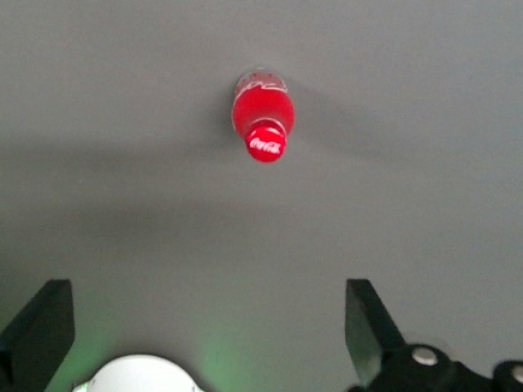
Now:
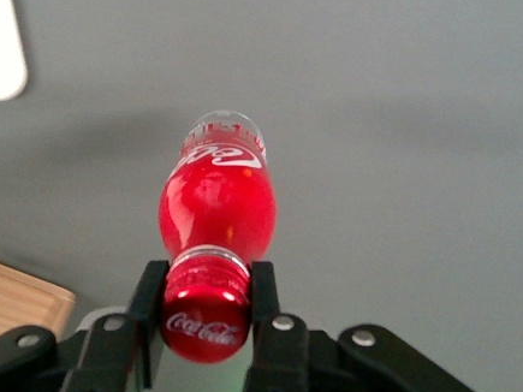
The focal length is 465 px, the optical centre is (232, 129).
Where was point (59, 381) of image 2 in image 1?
on the gripper
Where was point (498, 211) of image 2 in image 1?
[388, 144]
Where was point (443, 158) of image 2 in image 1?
[317, 63]
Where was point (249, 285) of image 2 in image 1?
on the gripper
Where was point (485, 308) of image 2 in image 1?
[371, 275]
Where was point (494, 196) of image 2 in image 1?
[383, 124]
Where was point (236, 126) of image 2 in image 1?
moved
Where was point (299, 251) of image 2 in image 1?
[139, 165]
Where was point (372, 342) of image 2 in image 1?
on the gripper
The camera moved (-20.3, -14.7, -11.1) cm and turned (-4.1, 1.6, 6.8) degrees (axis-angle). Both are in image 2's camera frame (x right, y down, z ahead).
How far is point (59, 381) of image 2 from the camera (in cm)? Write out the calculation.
Match in image 1: it moves with the camera, so can't triangulate
Depth ≈ 8.1 cm
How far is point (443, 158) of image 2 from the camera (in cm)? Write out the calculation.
Match in image 1: (317, 63)
Lens distortion: small
With the camera's turn undone = (317, 63) rotated by (4.1, -1.6, -6.8) degrees = (294, 20)
Disparity in x = 294 - 443 = -149 px
Pixels from centre = 294 - 232 = 62 px
Depth = (focal length × move right - pixels from centre × move ahead) / disparity = (465 × (-20.3) - 62 × (-11.1)) / (-149) = (-9439.5 - (-688.2)) / (-149) = -8751.3 / (-149) = 58.7 cm
